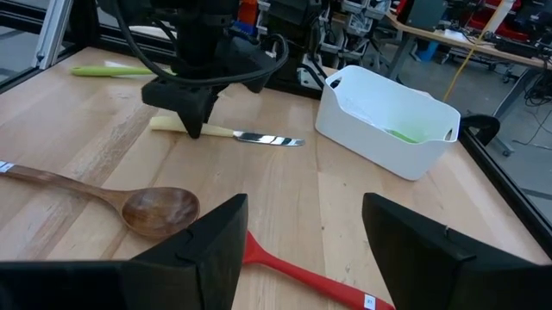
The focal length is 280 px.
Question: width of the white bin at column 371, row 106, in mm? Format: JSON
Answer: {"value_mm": 178}

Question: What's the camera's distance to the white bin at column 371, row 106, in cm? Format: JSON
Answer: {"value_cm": 50.8}

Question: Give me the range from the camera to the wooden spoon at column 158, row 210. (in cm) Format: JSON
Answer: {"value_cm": 25.7}

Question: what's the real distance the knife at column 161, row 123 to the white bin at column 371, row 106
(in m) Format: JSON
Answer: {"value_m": 0.355}

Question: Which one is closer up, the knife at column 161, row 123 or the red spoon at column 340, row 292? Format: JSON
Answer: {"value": "red spoon"}

